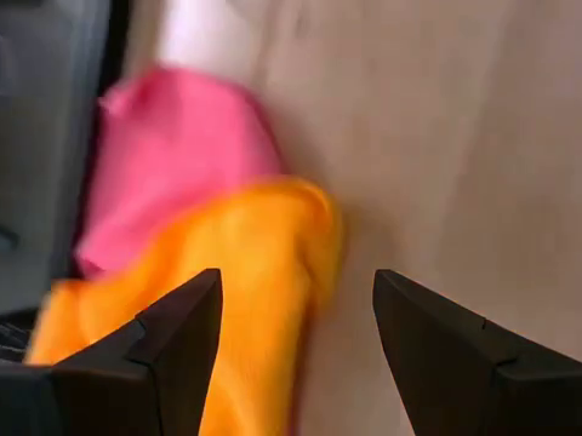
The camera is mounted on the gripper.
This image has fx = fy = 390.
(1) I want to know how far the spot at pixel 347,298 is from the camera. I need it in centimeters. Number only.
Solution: 15.6
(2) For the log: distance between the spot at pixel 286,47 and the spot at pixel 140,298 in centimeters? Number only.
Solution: 13.4
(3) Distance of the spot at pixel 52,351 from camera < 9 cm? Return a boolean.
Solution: False
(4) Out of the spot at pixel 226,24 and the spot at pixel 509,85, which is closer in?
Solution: spot at pixel 509,85
